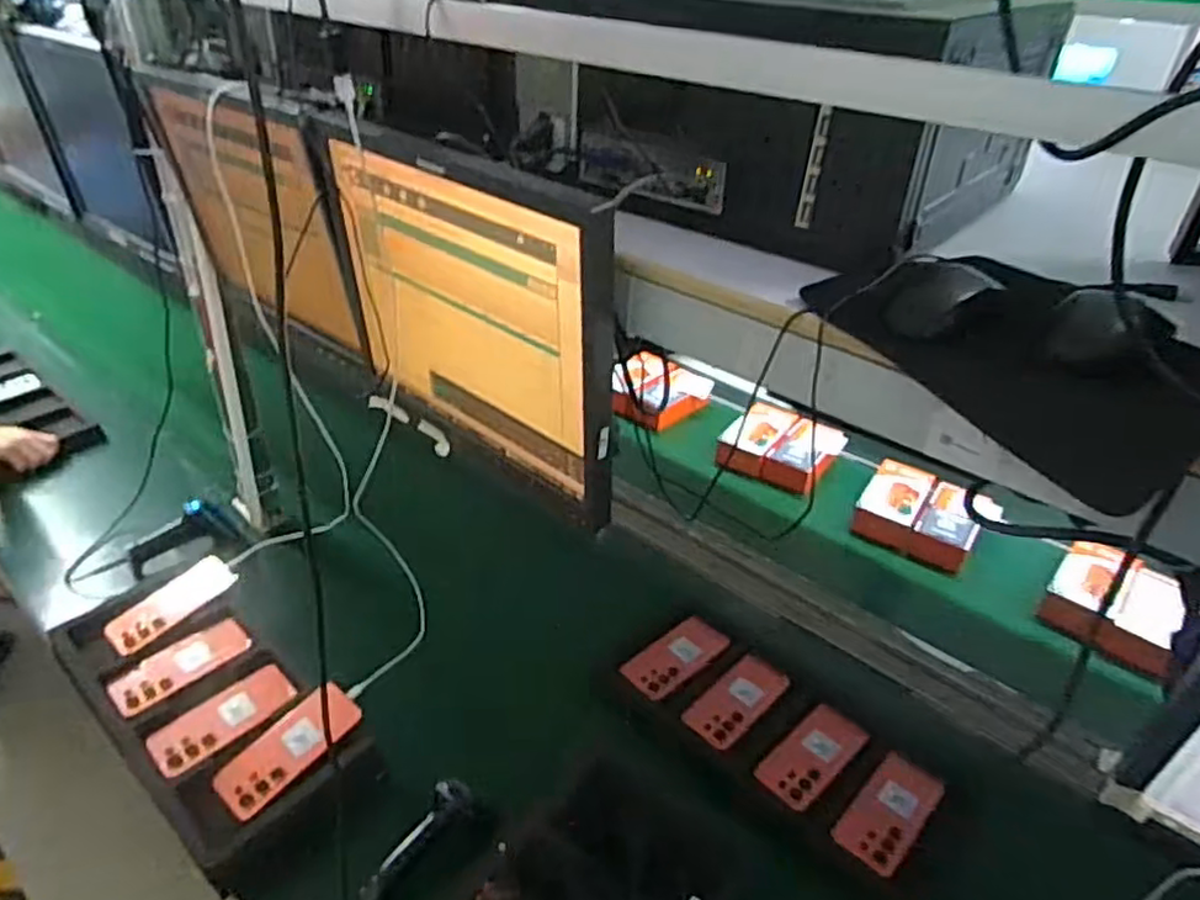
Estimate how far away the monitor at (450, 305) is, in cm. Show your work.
Edge pixels: (325, 138), (603, 528)
Real size: about 47.3 cm
Apparent size = sqrt((603 - 325)^2 + (528 - 138)^2) = 479 px
Focal length: about 780 px
Distance from the camera = focal length * real size / apparent size = 780 * 47.3 / 479 = 77.0 cm
